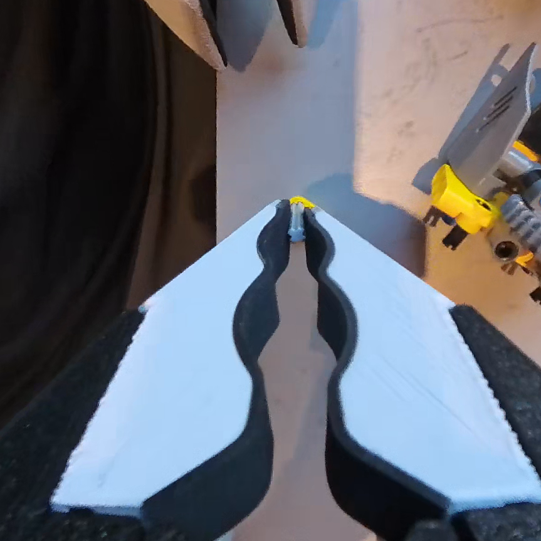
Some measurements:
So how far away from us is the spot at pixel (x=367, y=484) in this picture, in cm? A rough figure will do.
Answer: around 7cm
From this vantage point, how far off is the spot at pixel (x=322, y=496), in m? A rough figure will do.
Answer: around 0.19m
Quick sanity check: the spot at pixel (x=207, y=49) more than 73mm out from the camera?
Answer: yes
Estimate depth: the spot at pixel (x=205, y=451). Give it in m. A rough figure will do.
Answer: around 0.07m
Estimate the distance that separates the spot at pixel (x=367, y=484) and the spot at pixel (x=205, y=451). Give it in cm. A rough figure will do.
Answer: around 2cm
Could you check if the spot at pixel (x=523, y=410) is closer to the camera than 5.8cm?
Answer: no
